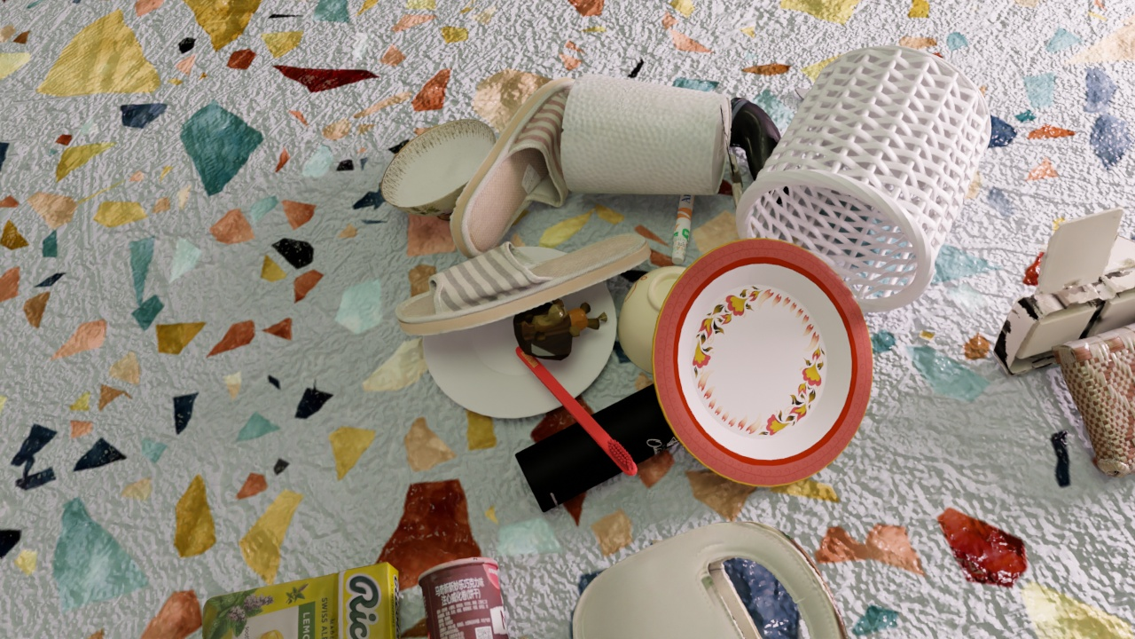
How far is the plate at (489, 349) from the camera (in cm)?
87.1
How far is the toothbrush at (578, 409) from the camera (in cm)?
76.6
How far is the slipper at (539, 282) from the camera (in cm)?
84.1
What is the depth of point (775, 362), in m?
0.749
